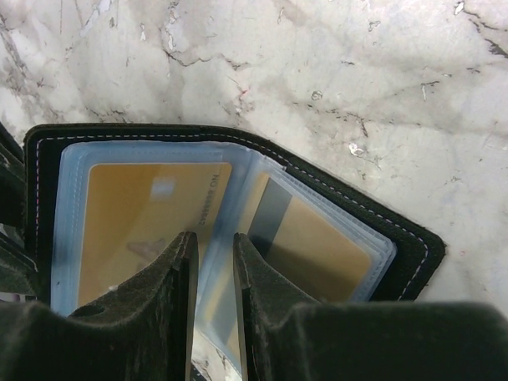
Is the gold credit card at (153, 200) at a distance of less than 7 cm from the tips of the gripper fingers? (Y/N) Y
